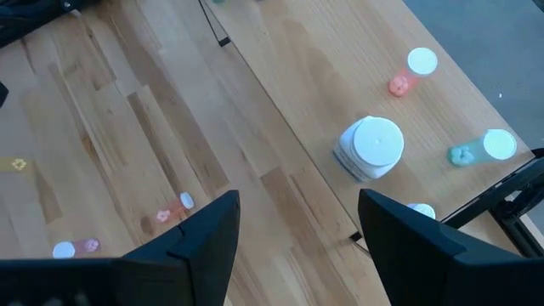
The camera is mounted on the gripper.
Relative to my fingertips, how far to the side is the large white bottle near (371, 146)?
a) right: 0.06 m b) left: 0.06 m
a
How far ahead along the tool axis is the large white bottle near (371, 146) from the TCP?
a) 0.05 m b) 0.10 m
b
